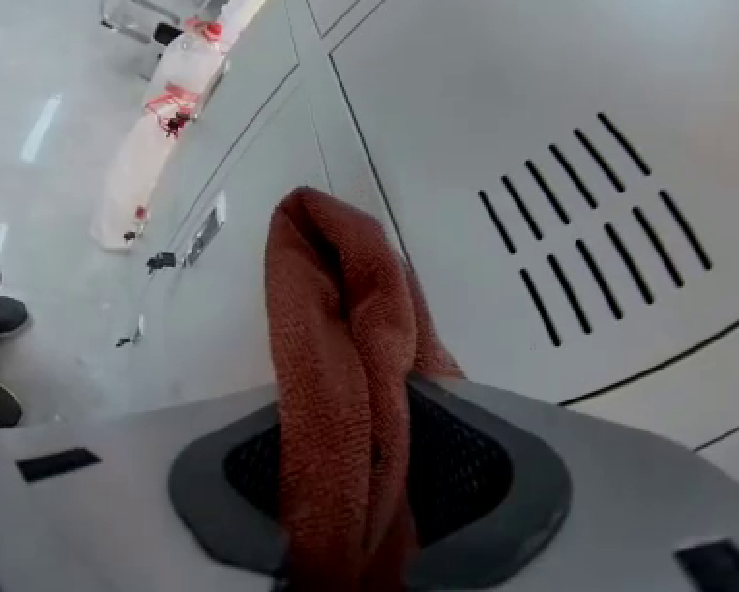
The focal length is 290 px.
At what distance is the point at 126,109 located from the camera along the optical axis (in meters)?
0.896

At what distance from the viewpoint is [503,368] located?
0.337ft

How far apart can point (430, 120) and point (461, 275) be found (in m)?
0.076

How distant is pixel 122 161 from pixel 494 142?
90.6cm

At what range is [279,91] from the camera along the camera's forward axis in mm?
221

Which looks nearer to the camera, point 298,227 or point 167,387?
point 298,227

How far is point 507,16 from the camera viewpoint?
9.1 cm

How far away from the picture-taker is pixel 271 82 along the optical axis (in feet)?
0.770

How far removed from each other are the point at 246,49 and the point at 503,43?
401 mm

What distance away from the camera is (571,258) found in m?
0.087

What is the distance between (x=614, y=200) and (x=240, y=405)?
5.25 inches

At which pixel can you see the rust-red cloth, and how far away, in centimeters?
[337, 349], 9.2 centimeters

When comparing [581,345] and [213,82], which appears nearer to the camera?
[581,345]

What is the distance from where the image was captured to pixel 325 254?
110mm

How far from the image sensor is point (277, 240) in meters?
0.108

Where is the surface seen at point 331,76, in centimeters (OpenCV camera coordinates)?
(-2.9, -15.8, 17.3)

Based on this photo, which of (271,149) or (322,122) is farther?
(271,149)

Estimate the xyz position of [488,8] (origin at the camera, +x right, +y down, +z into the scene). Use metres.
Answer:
(0.062, -0.143, 0.097)
